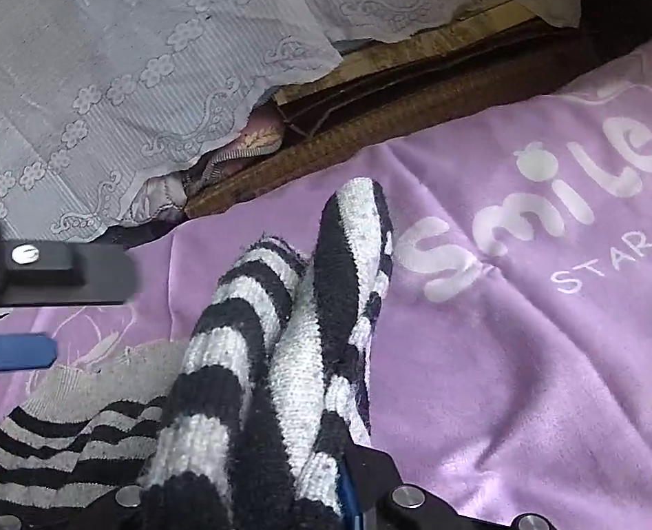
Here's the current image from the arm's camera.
Operator: Which sits in front relative to the camera, the bunched striped garment near column 226, row 406 or the spot at pixel column 319, row 61?
Robot: It's the bunched striped garment near column 226, row 406.
Operator: Give me the range from the camera to the spot at pixel column 201, row 430.
Robot: 3.2 inches, roughly.
Operator: Guess how far the spot at pixel column 347, row 491 is from the lens.
Robot: Estimated at 3.2 inches.
Operator: how far is it the spot at pixel column 319, row 61 to the bunched striped garment near column 226, row 406
Robot: Somewhere around 19.4 inches.
Operator: what is distance of the spot at pixel column 24, row 119 to the camera
Robot: About 20.3 inches.
Operator: For this image, is the spot at pixel column 32, row 25 less than 40 inches away from the camera?
Robot: yes
Operator: Which is closest to the camera between the spot at pixel column 178, row 9 and the spot at pixel column 126, row 425?
Robot: Going with the spot at pixel column 126, row 425.
